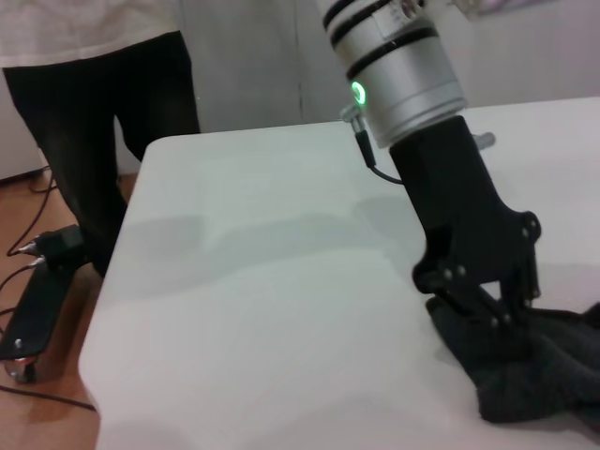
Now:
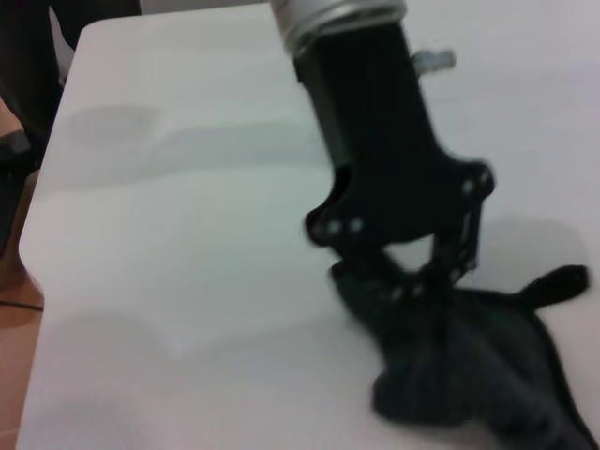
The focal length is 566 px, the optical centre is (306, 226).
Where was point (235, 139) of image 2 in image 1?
[289, 255]
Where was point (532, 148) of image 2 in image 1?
[586, 276]
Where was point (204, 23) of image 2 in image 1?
[261, 142]
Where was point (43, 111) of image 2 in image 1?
[99, 209]
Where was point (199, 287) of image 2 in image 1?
[252, 410]
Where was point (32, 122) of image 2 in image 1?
[89, 219]
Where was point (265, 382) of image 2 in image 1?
out of view
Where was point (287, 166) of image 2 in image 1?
[339, 284]
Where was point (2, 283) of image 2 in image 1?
[42, 375]
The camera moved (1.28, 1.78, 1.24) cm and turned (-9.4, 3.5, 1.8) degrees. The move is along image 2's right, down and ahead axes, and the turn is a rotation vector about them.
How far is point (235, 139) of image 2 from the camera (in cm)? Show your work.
Match in image 1: (289, 255)
Lens distortion: small
Corrected for the turn = (289, 255) rotated by (9.4, -3.5, -1.8) degrees = (254, 163)
Shift in y = 163 − 139 = 24 px
Pixels from centre = 163 − 226 = -63 px
Depth = (focal length × move down − pixels from centre × move ahead) ÷ shift = (566 × 1.78 − (-63) × 1.24) ÷ 24 = (1007.48 − (-78.12)) ÷ 24 = 1085.6 ÷ 24 = 45.2 cm
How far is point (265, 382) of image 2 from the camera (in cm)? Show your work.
Match in image 1: out of view, so can't triangulate
Depth by eye ≈ 28.8 cm
